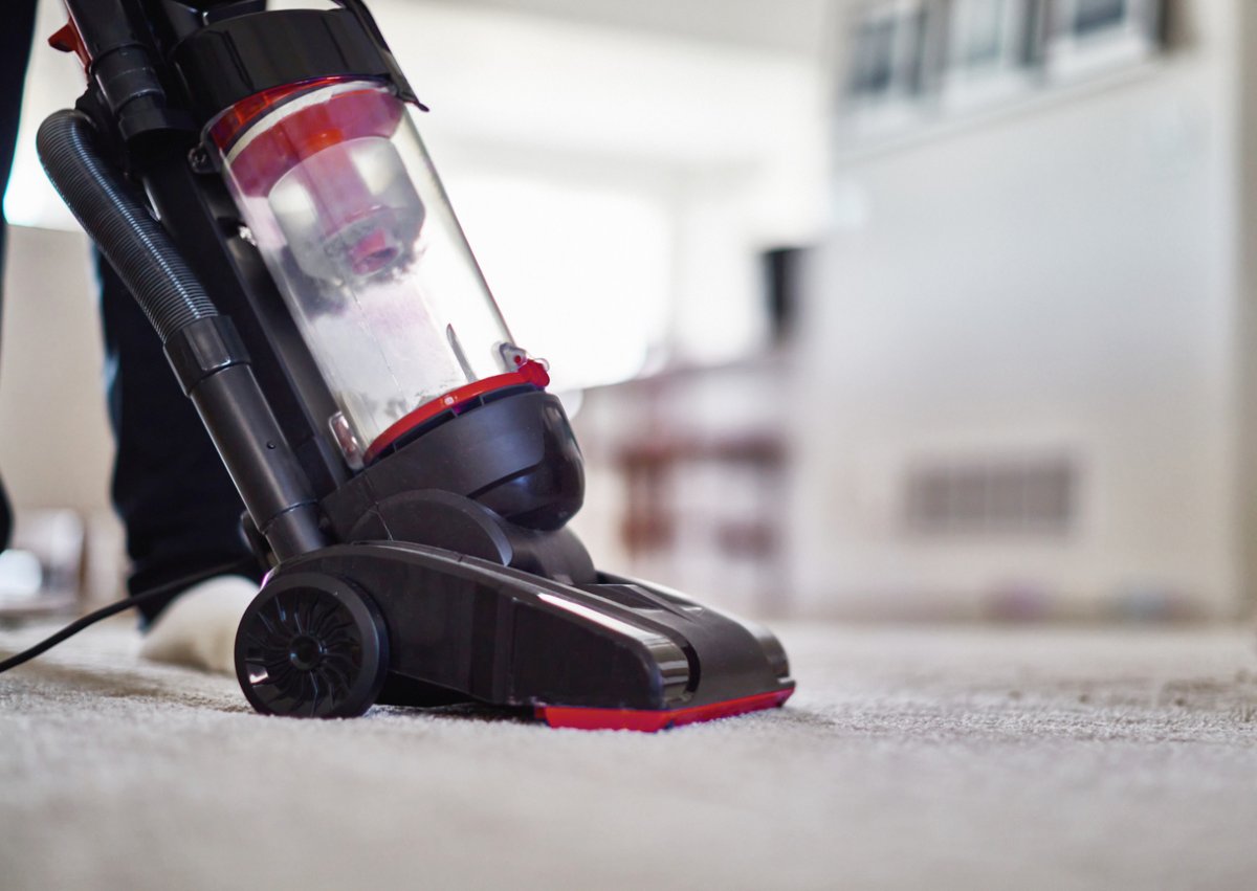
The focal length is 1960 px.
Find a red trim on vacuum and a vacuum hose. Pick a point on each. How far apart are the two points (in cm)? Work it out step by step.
Red trim on vacuum: pixel (658, 717), depth ≈ 127.6 cm
Vacuum hose: pixel (186, 333), depth ≈ 139.7 cm
Gap in the image plane ≈ 42.2 cm
Depth gap = 139.7 − 127.6 = 12.1 cm
Straight-line distance = √(gap in the image plane² + depth gap²) = √(42.2² + 12.1²) = 43.9 cm
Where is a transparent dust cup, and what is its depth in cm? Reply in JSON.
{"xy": [367, 257], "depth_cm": 142.7}
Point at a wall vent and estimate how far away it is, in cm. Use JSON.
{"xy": [992, 495], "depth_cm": 413.8}
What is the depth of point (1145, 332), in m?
3.754
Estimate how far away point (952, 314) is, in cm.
433.7
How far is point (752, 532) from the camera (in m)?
5.739
